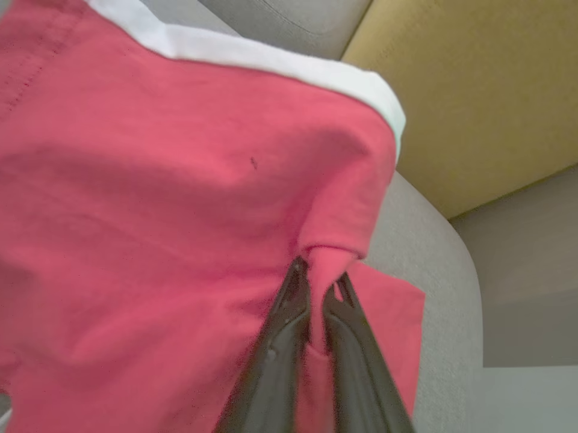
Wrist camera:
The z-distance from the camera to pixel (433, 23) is 31.6 centimetres.
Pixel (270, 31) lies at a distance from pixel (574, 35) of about 35.2 centimetres.
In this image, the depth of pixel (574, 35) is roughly 26.1 centimetres.
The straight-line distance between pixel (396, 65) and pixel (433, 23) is 5.5 centimetres.
